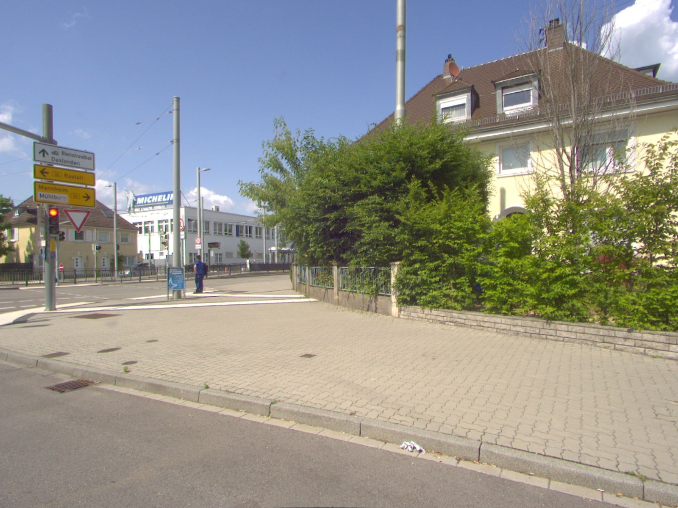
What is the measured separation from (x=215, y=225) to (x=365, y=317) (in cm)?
6448

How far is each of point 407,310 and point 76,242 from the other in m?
50.1

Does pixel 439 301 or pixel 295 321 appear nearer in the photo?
pixel 439 301

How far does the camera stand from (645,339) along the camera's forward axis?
224 inches

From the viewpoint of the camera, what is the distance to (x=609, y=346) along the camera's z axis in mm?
6028

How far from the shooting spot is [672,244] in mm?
5680

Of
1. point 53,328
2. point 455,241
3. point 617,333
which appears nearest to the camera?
point 617,333

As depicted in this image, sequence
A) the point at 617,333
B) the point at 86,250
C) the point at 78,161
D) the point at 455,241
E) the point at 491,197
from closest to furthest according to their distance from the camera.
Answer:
the point at 617,333 → the point at 455,241 → the point at 78,161 → the point at 491,197 → the point at 86,250

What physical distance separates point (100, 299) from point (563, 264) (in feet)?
53.7

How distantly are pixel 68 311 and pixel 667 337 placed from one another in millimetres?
14422

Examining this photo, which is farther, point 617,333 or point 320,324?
point 320,324

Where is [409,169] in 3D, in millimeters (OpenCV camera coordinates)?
(1622, -1861, 9625)

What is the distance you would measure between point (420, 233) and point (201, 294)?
12553mm

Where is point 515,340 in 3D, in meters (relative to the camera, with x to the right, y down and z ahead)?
(2.83, 1.34, 6.78)

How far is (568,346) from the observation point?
629 centimetres

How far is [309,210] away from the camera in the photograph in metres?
13.1

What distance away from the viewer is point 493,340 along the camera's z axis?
6845mm

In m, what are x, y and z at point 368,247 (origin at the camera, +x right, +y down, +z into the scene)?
(0.74, -0.15, 10.40)

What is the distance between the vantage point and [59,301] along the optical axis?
1569cm

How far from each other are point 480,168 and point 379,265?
6.00m

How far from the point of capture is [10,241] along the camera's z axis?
45581 mm

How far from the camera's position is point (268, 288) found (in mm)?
21292

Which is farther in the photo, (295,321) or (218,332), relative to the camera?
(295,321)
